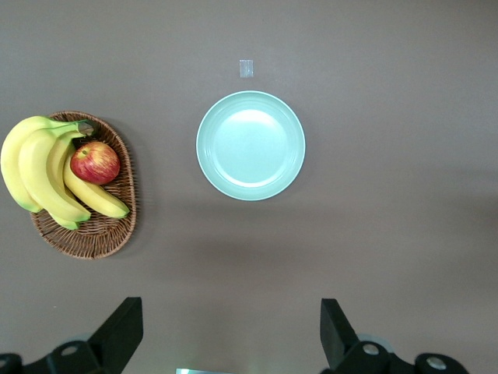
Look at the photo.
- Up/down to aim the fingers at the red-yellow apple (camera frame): Up.
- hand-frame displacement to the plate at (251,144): 10 millimeters right, then 112 millimeters up, then 414 millimeters forward.
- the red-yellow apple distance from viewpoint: 505 millimeters.
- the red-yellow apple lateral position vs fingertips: 252 millimeters left.
